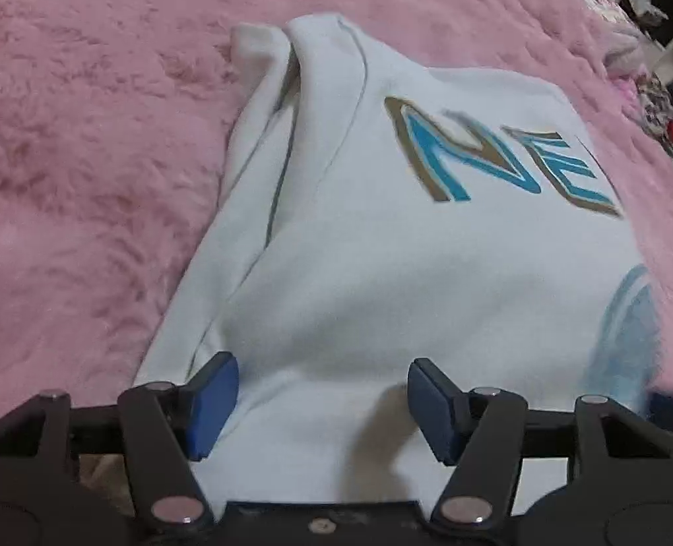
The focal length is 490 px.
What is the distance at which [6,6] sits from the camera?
17.1cm

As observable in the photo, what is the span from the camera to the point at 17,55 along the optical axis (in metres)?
0.16

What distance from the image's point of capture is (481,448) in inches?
3.13

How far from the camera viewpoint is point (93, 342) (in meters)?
0.12

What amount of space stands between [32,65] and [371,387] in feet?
0.58

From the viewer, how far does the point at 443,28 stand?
452mm

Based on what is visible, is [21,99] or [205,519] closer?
[205,519]

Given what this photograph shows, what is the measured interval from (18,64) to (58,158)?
0.192ft

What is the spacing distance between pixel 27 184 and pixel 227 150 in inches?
3.17

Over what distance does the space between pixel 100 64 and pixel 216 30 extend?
0.08 m

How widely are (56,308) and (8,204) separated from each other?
3.9 centimetres

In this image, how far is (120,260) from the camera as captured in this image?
13.4 centimetres

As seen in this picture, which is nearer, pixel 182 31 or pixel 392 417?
pixel 392 417

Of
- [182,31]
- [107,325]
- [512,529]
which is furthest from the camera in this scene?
[182,31]

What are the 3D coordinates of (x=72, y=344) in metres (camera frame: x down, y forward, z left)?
(0.019, 0.114, 0.067)

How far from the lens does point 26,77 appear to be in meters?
0.15

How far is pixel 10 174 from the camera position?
0.13 metres

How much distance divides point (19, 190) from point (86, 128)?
0.129 ft

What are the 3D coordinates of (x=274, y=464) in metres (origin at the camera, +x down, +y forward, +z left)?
(0.051, 0.124, 0.016)

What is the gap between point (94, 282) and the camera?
126 mm

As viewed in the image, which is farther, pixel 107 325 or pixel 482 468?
pixel 107 325

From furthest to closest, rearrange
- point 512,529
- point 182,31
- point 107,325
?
point 182,31 → point 107,325 → point 512,529

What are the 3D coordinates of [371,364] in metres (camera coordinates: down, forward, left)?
(0.027, 0.147, -0.011)
